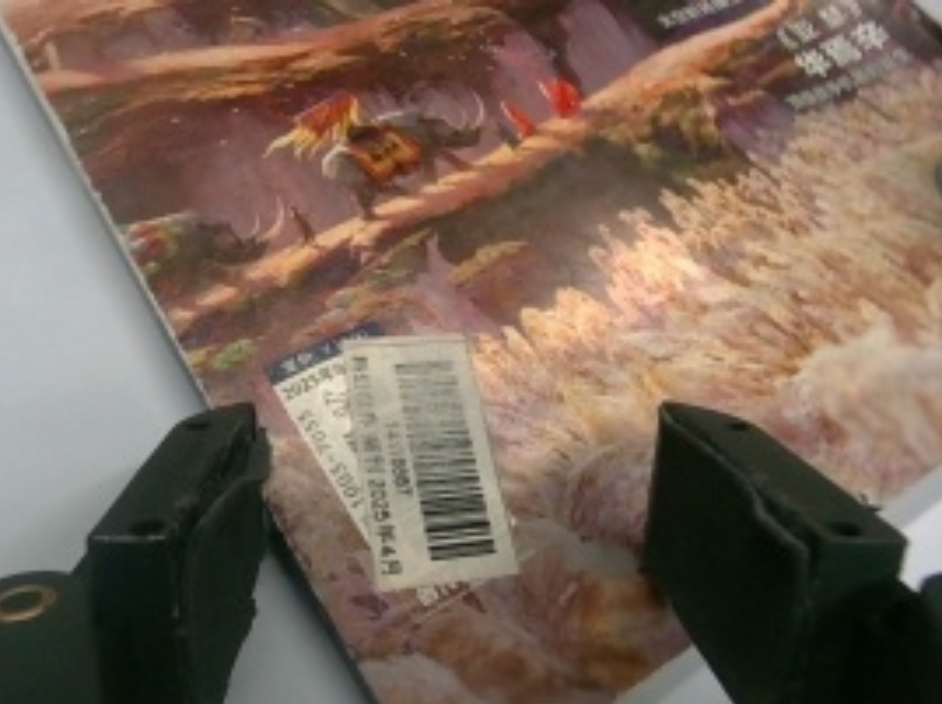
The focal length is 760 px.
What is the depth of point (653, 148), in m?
0.150
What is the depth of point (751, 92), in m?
0.161
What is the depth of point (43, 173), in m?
0.138
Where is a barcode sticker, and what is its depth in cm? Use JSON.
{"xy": [432, 460], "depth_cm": 10.1}
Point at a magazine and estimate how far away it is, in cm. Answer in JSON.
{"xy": [555, 264], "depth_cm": 12.4}
